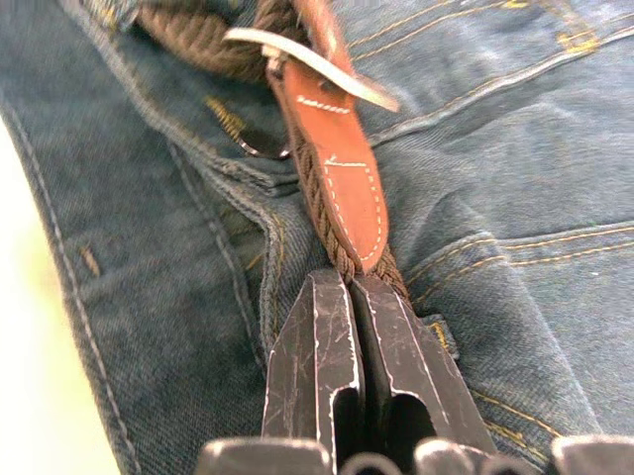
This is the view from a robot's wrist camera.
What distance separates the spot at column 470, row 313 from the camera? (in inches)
I'd say 4.1 inches.
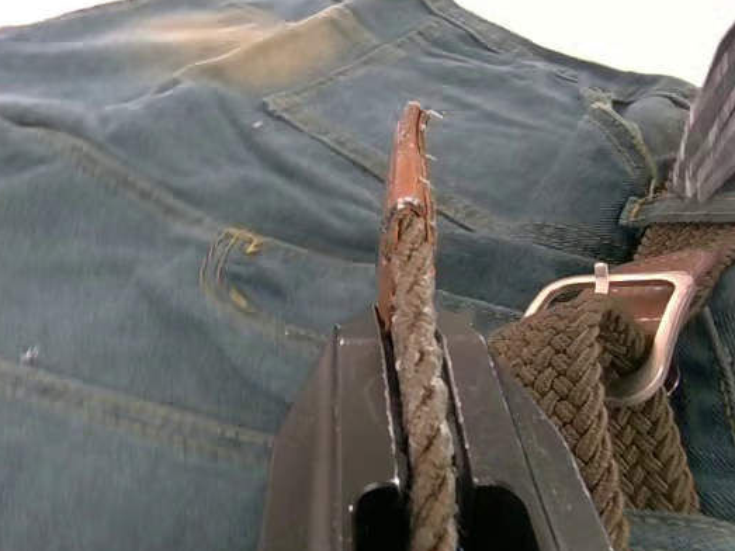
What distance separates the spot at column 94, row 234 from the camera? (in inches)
I'd say 8.5 inches.
